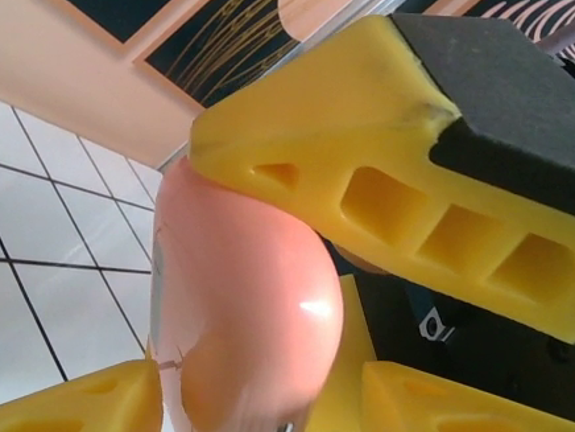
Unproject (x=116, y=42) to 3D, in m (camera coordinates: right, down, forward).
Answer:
(-0.190, -0.192, 0.559)

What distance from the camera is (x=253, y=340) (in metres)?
0.07

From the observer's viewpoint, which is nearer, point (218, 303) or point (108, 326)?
point (218, 303)

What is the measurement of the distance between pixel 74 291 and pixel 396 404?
0.36 metres

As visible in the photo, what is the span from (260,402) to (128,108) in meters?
0.64

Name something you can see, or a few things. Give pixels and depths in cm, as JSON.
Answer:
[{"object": "coral-pink charging case", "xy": [243, 324], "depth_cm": 7.1}]

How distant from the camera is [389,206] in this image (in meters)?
0.08

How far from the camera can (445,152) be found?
6.5cm

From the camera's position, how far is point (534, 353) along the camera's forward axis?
11.8cm

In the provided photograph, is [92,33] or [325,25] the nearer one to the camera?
[92,33]

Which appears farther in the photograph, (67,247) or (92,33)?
(92,33)

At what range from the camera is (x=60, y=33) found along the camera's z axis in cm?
50.3

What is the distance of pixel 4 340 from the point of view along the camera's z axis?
29.6 centimetres

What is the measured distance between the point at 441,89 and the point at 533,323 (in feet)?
0.12

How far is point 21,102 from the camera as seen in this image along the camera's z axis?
53.4 centimetres

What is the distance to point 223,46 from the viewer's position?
0.68 meters

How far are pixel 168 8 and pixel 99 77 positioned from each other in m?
0.11

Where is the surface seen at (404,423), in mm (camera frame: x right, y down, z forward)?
(16, 28, 72)
